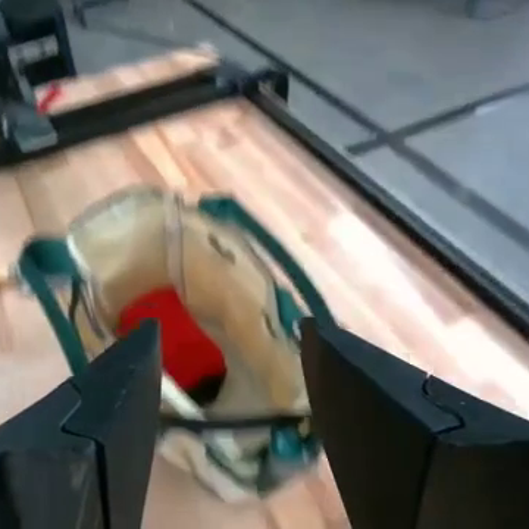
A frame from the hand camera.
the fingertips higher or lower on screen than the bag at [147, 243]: lower
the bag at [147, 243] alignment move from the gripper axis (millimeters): 48 to the left; 62 down
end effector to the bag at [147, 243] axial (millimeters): 258
